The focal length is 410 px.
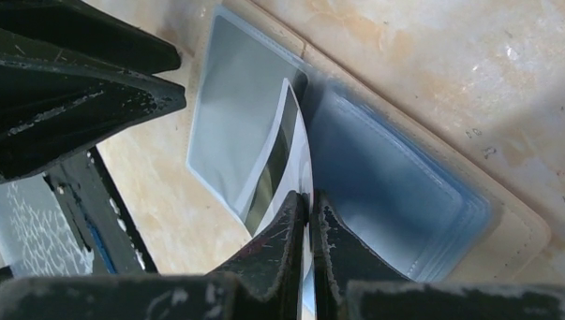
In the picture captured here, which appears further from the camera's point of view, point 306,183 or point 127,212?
point 127,212

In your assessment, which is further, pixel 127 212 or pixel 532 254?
pixel 127 212

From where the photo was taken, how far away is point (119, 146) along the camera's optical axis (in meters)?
0.30

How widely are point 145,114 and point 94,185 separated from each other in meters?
0.20

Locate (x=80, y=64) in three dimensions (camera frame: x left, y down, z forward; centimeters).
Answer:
(7.7, -3.7, 16.0)

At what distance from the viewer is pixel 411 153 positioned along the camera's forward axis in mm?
129

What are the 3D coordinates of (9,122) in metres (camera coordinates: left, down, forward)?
(0.105, -0.015, 0.166)

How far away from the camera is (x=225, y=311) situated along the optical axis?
0.03m

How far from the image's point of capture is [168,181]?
0.26 m

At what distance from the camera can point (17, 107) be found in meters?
0.17

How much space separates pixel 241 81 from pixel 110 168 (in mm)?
192

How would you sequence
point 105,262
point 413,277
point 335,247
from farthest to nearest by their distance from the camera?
point 105,262 > point 413,277 > point 335,247

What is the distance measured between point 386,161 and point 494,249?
0.142ft

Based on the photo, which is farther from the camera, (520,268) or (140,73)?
(140,73)

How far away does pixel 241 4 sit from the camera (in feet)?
0.56

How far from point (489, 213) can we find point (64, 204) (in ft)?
1.31

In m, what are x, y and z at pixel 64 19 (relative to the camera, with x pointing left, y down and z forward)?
(0.093, -0.061, 0.180)

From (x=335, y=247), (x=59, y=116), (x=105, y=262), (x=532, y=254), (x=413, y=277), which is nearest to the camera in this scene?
(x=335, y=247)

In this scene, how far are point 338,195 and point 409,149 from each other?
3.5cm

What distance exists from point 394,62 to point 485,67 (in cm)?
2.9

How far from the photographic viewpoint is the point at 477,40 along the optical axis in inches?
4.22

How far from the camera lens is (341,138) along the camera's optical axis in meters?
0.15

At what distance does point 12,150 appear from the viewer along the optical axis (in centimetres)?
17.5
